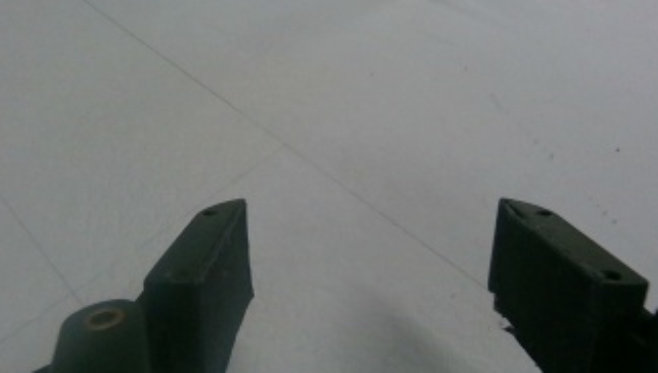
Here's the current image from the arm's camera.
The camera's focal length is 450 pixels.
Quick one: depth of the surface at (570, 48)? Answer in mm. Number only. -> 235
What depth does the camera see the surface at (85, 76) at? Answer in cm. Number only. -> 21.4
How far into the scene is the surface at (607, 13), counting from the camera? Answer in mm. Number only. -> 256
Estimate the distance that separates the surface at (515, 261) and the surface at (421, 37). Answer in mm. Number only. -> 175
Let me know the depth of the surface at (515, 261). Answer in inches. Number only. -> 3.6
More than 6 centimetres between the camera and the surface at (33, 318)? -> Yes.
